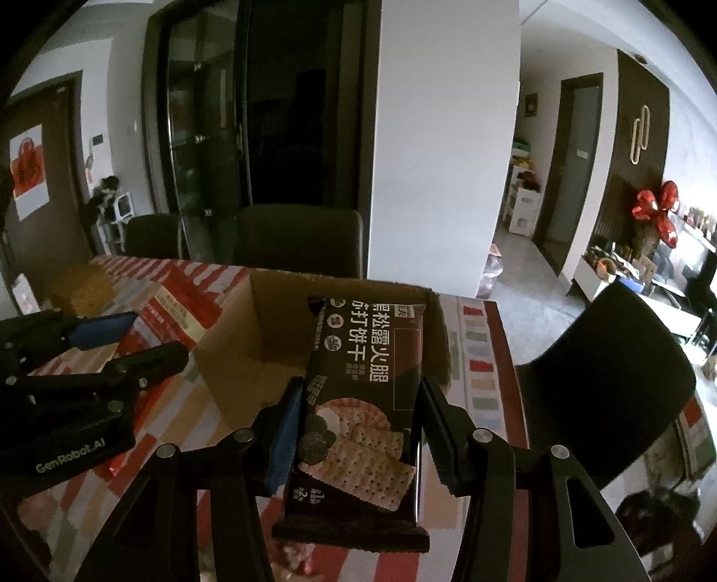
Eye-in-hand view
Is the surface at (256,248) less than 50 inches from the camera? yes
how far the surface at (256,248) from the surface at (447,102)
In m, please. Just about 0.963 meters.
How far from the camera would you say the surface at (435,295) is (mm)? That's 300 millimeters.
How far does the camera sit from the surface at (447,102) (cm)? Roughly 87.9 centimeters.
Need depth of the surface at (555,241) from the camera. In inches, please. 98.9 inches or so.
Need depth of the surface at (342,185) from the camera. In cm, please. Roughly 134.8 centimeters from the viewpoint.
